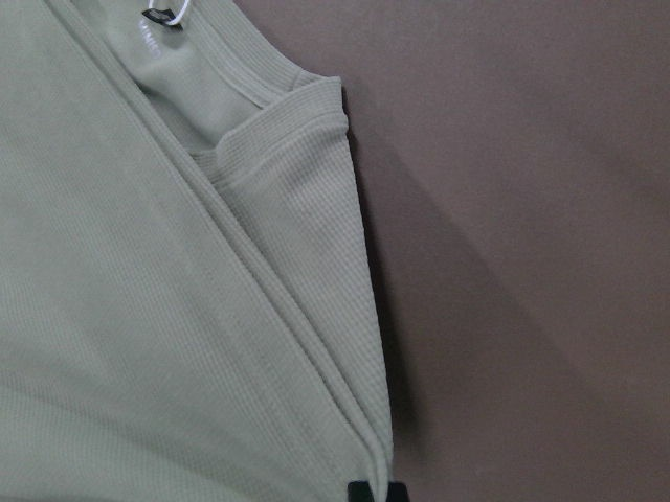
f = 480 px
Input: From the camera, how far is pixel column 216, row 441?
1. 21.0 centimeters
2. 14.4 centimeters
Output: 1
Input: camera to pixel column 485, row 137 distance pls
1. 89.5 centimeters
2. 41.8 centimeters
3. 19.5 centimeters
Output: 3
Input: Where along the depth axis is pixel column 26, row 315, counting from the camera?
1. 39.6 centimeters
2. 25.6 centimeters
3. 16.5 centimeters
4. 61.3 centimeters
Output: 2
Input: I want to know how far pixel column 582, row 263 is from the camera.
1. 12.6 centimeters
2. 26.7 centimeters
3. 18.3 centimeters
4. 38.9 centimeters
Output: 3
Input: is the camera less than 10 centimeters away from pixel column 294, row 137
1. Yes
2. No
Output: 2
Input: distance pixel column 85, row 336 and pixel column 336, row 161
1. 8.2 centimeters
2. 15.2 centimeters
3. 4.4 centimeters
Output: 2
